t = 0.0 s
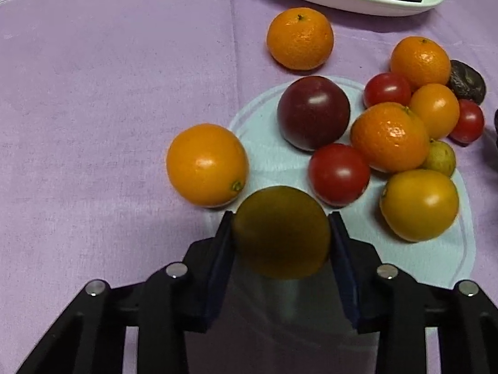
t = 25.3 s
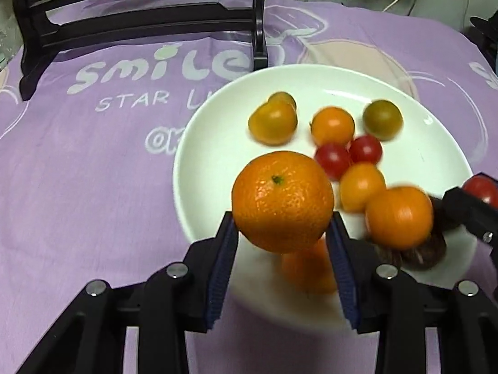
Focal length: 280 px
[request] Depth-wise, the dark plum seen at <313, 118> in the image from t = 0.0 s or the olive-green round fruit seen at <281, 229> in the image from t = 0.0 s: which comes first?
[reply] the olive-green round fruit
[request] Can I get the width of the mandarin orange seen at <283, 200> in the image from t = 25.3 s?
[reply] around 1.6 inches
